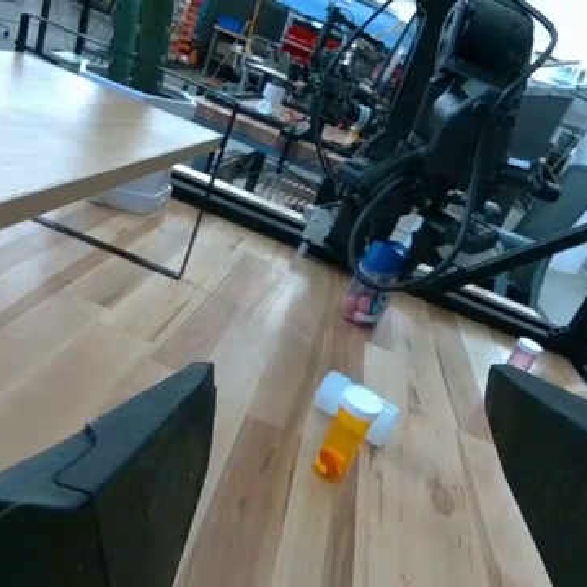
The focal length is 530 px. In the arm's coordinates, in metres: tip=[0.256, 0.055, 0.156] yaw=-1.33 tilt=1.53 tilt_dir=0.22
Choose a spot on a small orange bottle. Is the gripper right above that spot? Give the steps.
Small orange bottle: at (361, 408)
Where the gripper would land: below the picture
Error right in the picture ≈ 0.062 m
Error up in the picture ≈ 0.182 m
Picture right, in the arm's axes = (cos(yaw), sin(yaw)) = (cos(-1.33), sin(-1.33)) = (0.238, -0.971)
Picture up, in the arm's axes = (-sin(yaw), cos(yaw)) = (0.971, 0.238)
Move = error right · picture right + error up · picture up = 0.062 · (0.238, -0.971) + 0.182 · (0.971, 0.238) = (0.191, -0.017) m
Goal = tip + move = (0.256, 0.055) + (0.191, -0.017) = (0.447, 0.038) m
Length of the move = √(0.191² + (-0.017)²) = 0.192 m
Lined up (within 0.02 m)? 0.192 ≥ 0.02, so no
